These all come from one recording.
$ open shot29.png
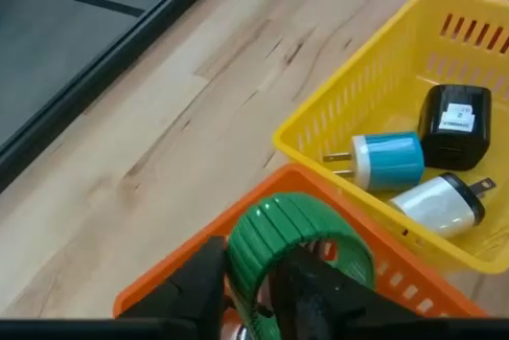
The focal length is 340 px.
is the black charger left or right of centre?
right
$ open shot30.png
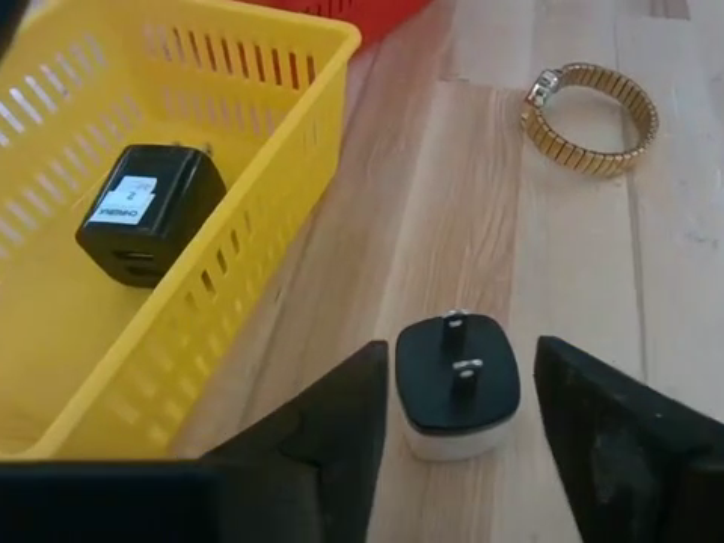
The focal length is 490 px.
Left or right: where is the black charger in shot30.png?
left
